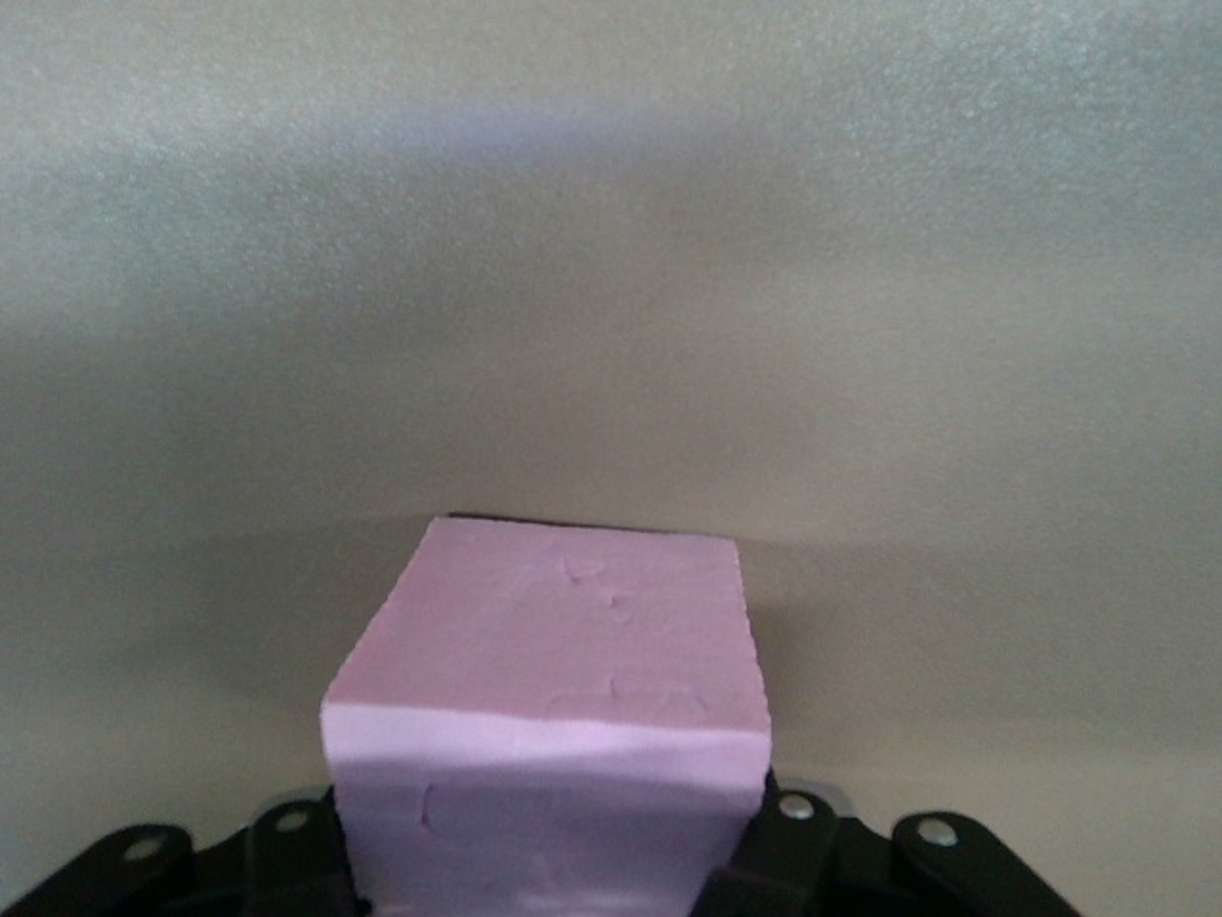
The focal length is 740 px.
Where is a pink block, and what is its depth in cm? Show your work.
Position in the image: (548, 744)
Edges: (323, 717), (768, 717)
Size in the image = 768 - 323 = 445 px
True size ≈ 5.9 cm
Depth = focal length * true size / size in the image = 740 * 5.9 / 445 = 9.8 cm
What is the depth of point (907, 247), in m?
0.127
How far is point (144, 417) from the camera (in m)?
0.156
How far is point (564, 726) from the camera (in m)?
0.096
